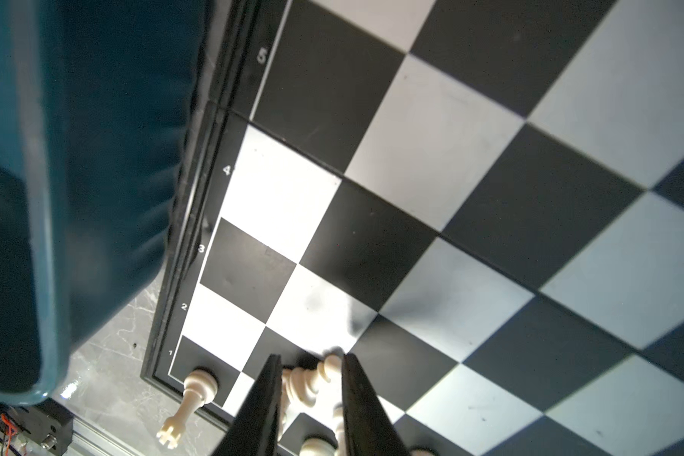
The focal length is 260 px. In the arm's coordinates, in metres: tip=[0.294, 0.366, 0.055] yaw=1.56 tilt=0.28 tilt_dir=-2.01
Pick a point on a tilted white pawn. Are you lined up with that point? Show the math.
Tilted white pawn: at (309, 380)
Going straight down, the gripper lands at: (317, 333)
Offset right in the image ≈ -0.002 m
Offset up in the image ≈ -0.022 m
Image right, in the arm's axes = (cos(yaw), sin(yaw)) = (cos(1.56), sin(1.56)) = (0.011, 1.000)
Image up, in the arm's axes = (-sin(yaw), cos(yaw)) = (-1.000, 0.011)
Move = offset right × image right + offset up × image up = -0.002 × (0.011, 1.000) + (-0.022) × (-1.000, 0.011) = (0.022, -0.002) m
New position = tip + move = (0.294, 0.366) + (0.022, -0.002) = (0.316, 0.364) m
Distance to move = √(0.022² + (-0.002)²) = 0.022 m
Lined up (within 0.02 m)? 0.022 ≥ 0.02, so no
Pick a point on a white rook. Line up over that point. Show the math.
White rook: at (195, 394)
Going straight down, the gripper lands at: (317, 333)
Offset right in the image ≈ -0.062 m
Offset up in the image ≈ -0.043 m
Image right, in the arm's axes = (cos(yaw), sin(yaw)) = (cos(1.56), sin(1.56)) = (0.011, 1.000)
Image up, in the arm's axes = (-sin(yaw), cos(yaw)) = (-1.000, 0.011)
Move = offset right × image right + offset up × image up = -0.062 × (0.011, 1.000) + (-0.043) × (-1.000, 0.011) = (0.042, -0.062) m
New position = tip + move = (0.294, 0.366) + (0.042, -0.062) = (0.336, 0.304) m
Distance to move = √(0.042² + (-0.062)²) = 0.075 m
Lined up before the move (within 0.02 m)? 0.075 ≥ 0.02, so no
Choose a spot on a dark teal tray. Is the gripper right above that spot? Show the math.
Dark teal tray: at (72, 197)
Going straight down, the gripper lands at: (317, 333)
Offset right in the image ≈ -0.054 m
Offset up in the image ≈ 0.062 m
Image right, in the arm's axes = (cos(yaw), sin(yaw)) = (cos(1.56), sin(1.56)) = (0.011, 1.000)
Image up, in the arm's axes = (-sin(yaw), cos(yaw)) = (-1.000, 0.011)
Move = offset right × image right + offset up × image up = -0.054 × (0.011, 1.000) + 0.062 × (-1.000, 0.011) = (-0.063, -0.053) m
New position = tip + move = (0.294, 0.366) + (-0.063, -0.053) = (0.231, 0.313) m
Distance to move = √((-0.063)² + (-0.053)²) = 0.082 m
Lined up (within 0.02 m)? 0.082 ≥ 0.02, so no
